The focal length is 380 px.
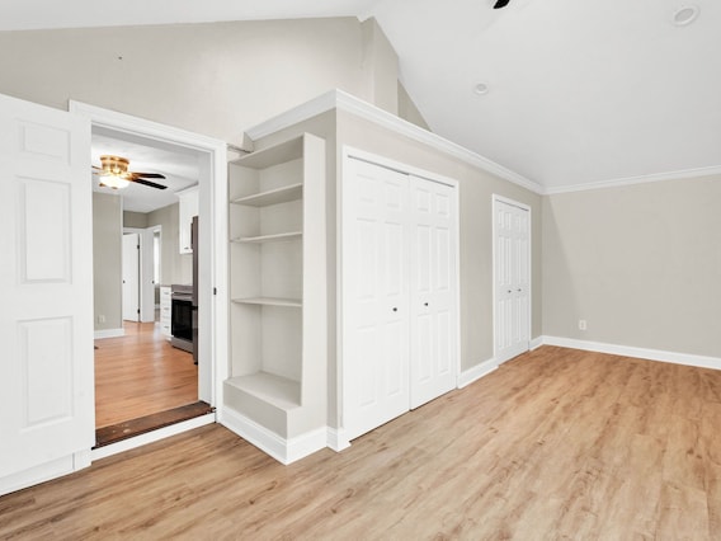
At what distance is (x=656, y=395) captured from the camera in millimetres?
3540

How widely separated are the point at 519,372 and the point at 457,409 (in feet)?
4.78

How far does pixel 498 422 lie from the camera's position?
2940 mm

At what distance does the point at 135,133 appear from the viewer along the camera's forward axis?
2.46 metres

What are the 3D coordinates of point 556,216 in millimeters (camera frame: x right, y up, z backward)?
(2905, 797, -5617)

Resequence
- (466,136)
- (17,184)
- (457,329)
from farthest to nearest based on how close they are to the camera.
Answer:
1. (466,136)
2. (457,329)
3. (17,184)

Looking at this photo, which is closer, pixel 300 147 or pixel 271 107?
pixel 300 147

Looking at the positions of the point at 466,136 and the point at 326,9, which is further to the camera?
the point at 466,136

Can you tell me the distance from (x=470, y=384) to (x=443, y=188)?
6.45 ft

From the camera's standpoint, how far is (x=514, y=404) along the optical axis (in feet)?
10.9

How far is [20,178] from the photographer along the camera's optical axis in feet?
6.41

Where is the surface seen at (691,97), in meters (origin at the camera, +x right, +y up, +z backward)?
(3.20, 1.67, -3.68)

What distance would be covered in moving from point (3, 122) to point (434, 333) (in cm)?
318

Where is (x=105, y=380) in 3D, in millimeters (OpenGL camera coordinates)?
(-2583, -1116, -3795)

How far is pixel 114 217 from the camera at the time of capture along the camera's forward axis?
6.44 m

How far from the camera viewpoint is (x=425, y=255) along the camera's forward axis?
3295 mm

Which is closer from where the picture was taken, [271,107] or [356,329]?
[356,329]

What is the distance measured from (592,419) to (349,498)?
216 cm

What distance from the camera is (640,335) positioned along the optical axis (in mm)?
4976

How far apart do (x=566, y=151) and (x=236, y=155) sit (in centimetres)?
405

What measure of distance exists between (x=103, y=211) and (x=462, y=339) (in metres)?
6.16

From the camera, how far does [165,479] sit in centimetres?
212

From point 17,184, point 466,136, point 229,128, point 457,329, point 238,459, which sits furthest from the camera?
point 466,136
